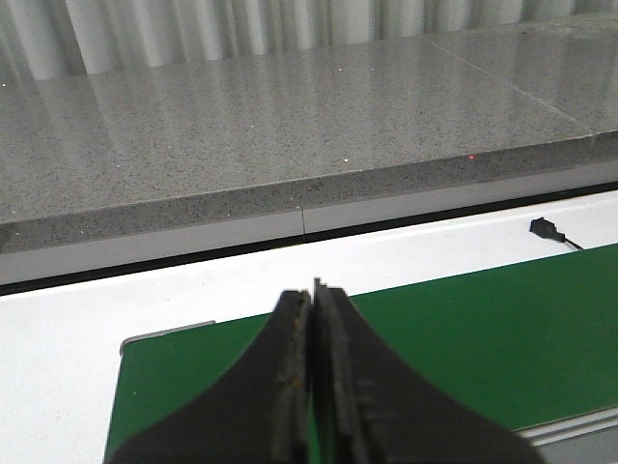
pixel column 547, row 351 depth estimate ... 35.4 centimeters
estimated depth of pixel column 538, row 95 ... 72.4 centimeters
pixel column 272, row 153 depth estimate ... 62.7 centimeters
dist pixel column 330, row 297 to pixel column 538, row 95 ... 72.9 centimeters
pixel column 53, row 193 distance to camera ... 57.8 centimeters
pixel column 357, row 196 distance from viewpoint ... 59.1 centimeters
depth difference (pixel column 450, row 253 farther than pixel column 330, row 297) ... 46.1 centimeters
pixel column 272, row 153–pixel column 450, row 253 distance ... 25.9 centimeters
